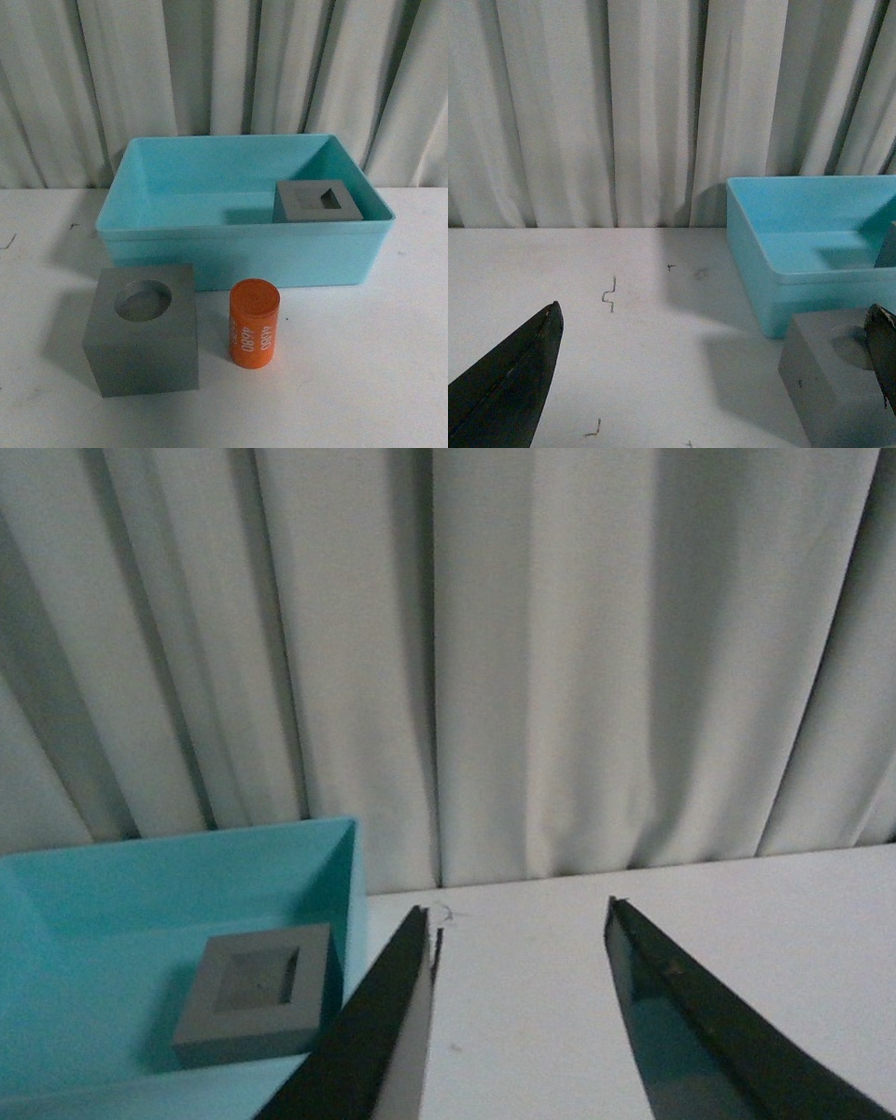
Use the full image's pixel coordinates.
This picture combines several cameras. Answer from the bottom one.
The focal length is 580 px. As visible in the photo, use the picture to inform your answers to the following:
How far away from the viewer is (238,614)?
1.346ft

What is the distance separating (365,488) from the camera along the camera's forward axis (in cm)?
38.0

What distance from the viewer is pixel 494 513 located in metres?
0.378

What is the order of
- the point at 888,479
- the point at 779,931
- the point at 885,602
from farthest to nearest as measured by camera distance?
the point at 779,931 → the point at 885,602 → the point at 888,479

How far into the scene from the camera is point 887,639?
44.6cm

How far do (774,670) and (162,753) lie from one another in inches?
19.64

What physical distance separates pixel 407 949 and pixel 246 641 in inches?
15.31

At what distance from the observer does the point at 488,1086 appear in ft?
1.328

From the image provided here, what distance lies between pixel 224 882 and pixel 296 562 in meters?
0.298

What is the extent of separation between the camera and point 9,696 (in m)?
0.448

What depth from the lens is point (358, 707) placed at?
0.460 m

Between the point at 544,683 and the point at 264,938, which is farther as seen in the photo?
the point at 544,683

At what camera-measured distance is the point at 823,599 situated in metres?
0.421

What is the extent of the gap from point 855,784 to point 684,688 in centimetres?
20.6

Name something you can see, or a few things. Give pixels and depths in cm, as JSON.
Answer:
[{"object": "box", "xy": [98, 910], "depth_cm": 53.3}, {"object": "cube", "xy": [259, 990], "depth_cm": 38.5}]

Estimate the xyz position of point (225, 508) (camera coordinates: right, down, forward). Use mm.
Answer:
(-146, -182, 378)

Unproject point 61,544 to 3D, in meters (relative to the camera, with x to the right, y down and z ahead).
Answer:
(-0.257, -0.159, 0.381)

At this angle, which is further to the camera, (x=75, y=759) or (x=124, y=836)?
(x=124, y=836)
